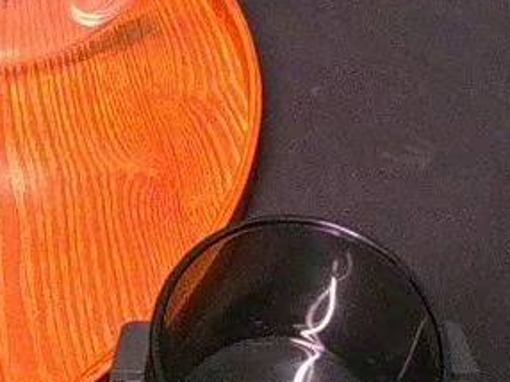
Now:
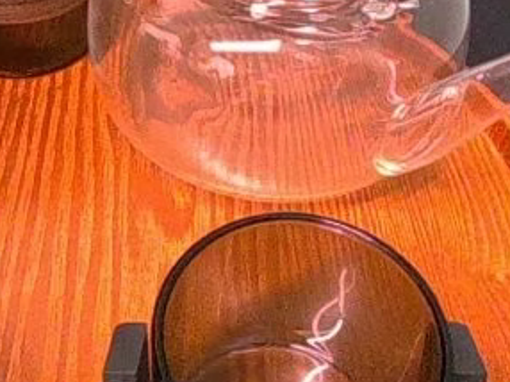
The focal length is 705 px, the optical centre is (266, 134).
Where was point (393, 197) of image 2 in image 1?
[111, 51]
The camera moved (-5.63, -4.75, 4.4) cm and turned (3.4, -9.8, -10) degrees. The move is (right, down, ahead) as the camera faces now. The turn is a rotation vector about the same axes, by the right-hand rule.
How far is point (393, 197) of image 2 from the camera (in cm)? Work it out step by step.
In image 1: (111, 51)
Lens distortion: small
Without the rotation = (111, 51) rotated by (-3.4, 9.8, 10) degrees = (247, 80)
Shift in x = 247 - 393 = -146 px
Pixels from centre = 247 - 266 = -19 px
Depth = (focal length * move right - pixels from centre * move ahead) / shift = (705 * (-5.63) - (-19) * 4.4) / (-146) = (-3969.15 - (-83.6)) / (-146) = -3885.55 / (-146) = 26.6 cm
